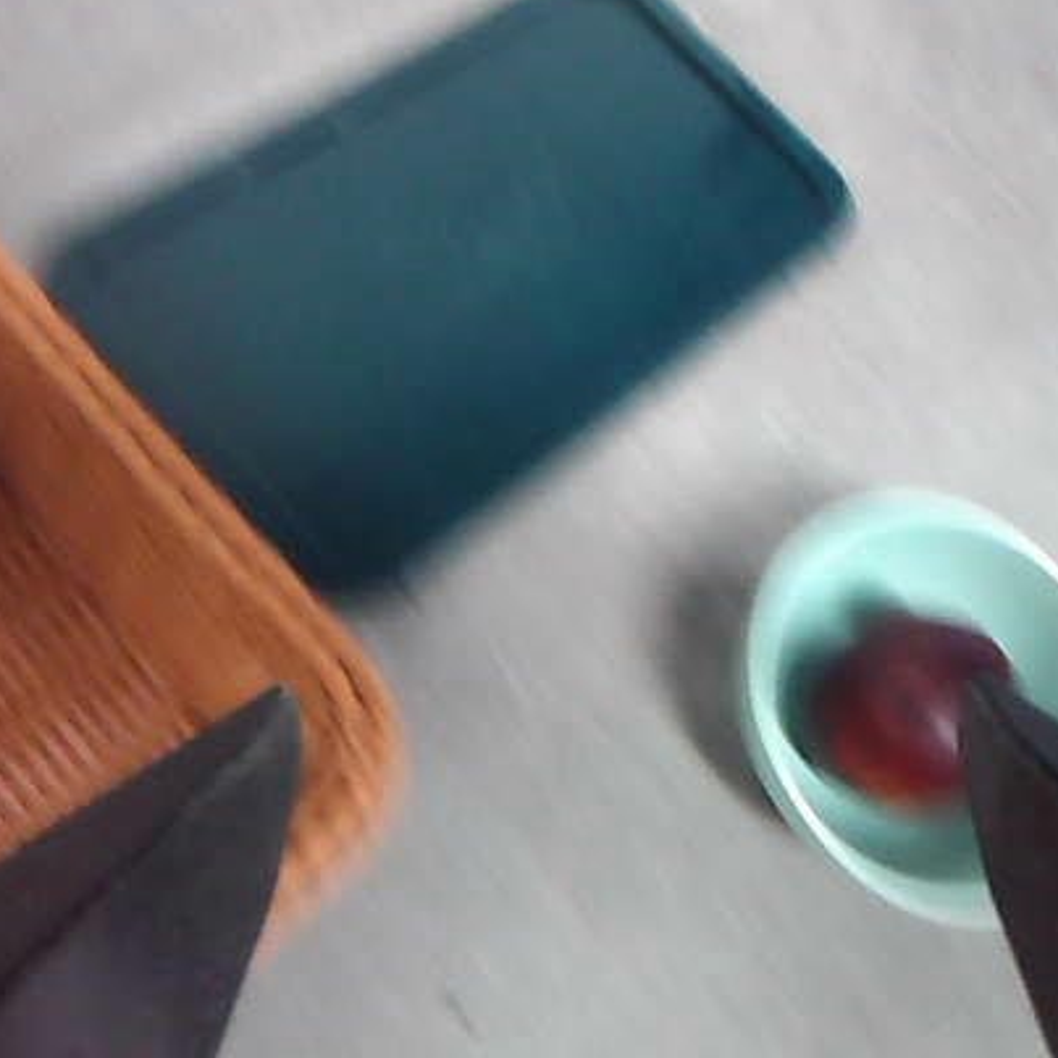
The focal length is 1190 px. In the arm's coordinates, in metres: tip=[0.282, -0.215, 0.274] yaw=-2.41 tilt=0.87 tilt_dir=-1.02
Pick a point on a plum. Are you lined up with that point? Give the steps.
Plum: at (891, 702)
Going straight down, the gripper lands at: (454, 939)
Gap right in the picture ≈ 0.118 m
Gap up in the picture ≈ 0.061 m
Picture right, in the arm's axes = (cos(yaw), sin(yaw)) = (cos(-2.41), sin(-2.41)) = (-0.744, -0.668)
Picture up, in the arm's axes = (-sin(yaw), cos(yaw)) = (0.668, -0.744)
Move = gap right × picture right + gap up × picture up = 0.118 × (-0.744, -0.668) + 0.061 × (0.668, -0.744) = (-0.047, -0.124) m
New position = tip + move = (0.282, -0.215) + (-0.047, -0.124) = (0.235, -0.339) m
Distance to move = √((-0.047)² + (-0.124)²) = 0.133 m
Lined up (within 0.02 m)? 0.133 ≥ 0.02, so no
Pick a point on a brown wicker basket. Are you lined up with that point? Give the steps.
Brown wicker basket: at (27, 599)
Going straight down, the gripper lands at: (454, 939)
Gap right in the picture ≈ -0.127 m
Gap up in the picture ≈ 0.085 m
Picture right, in the arm's axes = (cos(yaw), sin(yaw)) = (cos(-2.41), sin(-2.41)) = (-0.744, -0.668)
Picture up, in the arm's axes = (-sin(yaw), cos(yaw)) = (0.668, -0.744)
Move = gap right × picture right + gap up × picture up = -0.127 × (-0.744, -0.668) + 0.085 × (0.668, -0.744) = (0.151, 0.022) m
New position = tip + move = (0.282, -0.215) + (0.151, 0.022) = (0.433, -0.193) m
Distance to move = √(0.151² + 0.022²) = 0.153 m
Lined up (within 0.02 m)? 0.153 ≥ 0.02, so no
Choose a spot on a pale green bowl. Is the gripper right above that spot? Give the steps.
Pale green bowl: at (925, 552)
Going straight down, the gripper lands at: (454, 939)
Gap right in the picture ≈ 0.145 m
Gap up in the picture ≈ 0.118 m
Picture right, in the arm's axes = (cos(yaw), sin(yaw)) = (cos(-2.41), sin(-2.41)) = (-0.744, -0.668)
Picture up, in the arm's axes = (-sin(yaw), cos(yaw)) = (0.668, -0.744)
Move = gap right × picture right + gap up × picture up = 0.145 × (-0.744, -0.668) + 0.118 × (0.668, -0.744) = (-0.029, -0.185) m
New position = tip + move = (0.282, -0.215) + (-0.029, -0.185) = (0.253, -0.400) m
Distance to move = √((-0.029)² + (-0.185)²) = 0.187 m
Lined up (within 0.02 m)? 0.187 ≥ 0.02, so no
